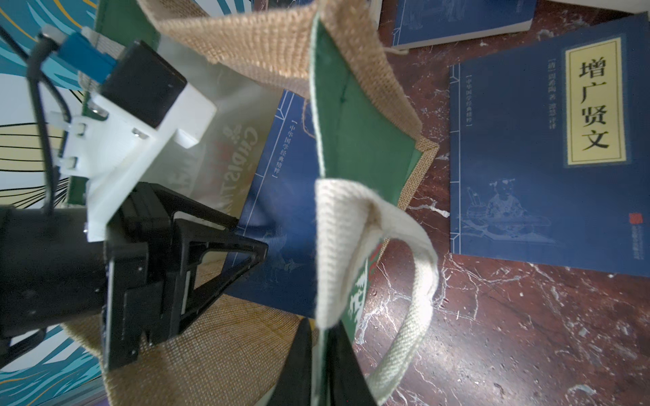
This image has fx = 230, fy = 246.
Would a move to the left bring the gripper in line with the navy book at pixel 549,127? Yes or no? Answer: no
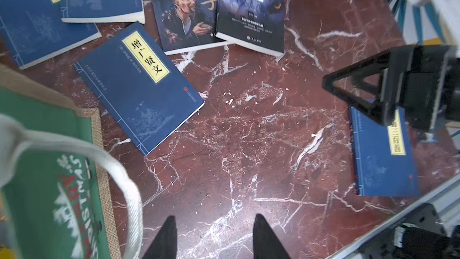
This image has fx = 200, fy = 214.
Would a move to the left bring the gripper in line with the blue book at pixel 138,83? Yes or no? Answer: yes
